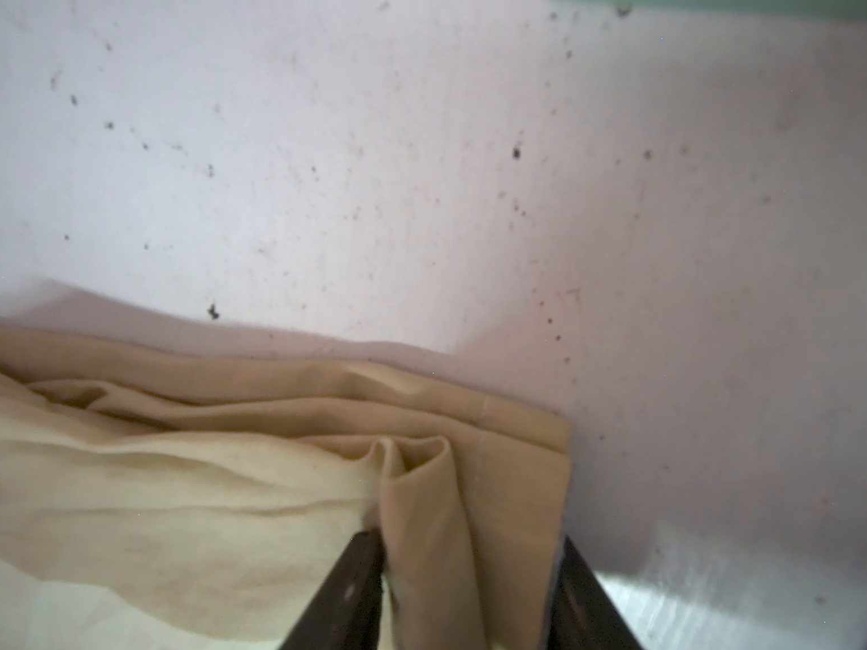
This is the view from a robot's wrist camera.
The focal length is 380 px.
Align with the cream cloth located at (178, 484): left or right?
Left
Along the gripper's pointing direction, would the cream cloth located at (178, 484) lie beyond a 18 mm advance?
No
